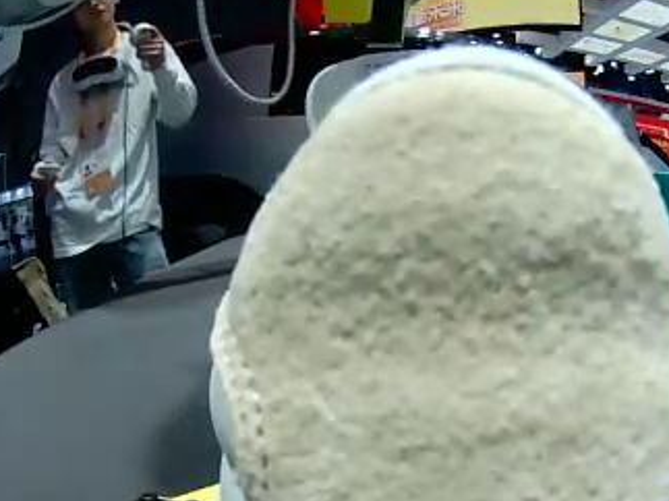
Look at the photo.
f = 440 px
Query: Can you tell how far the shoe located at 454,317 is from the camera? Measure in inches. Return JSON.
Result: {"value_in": 1.9}
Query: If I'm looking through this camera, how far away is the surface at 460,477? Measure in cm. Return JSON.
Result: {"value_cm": 4.2}
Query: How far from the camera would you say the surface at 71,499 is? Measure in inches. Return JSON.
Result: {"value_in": 5.5}
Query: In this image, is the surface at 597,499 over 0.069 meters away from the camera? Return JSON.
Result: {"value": false}
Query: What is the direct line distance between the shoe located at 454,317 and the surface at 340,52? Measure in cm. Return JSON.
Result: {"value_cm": 279.9}
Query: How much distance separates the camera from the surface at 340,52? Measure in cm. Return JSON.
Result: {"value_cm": 255.5}
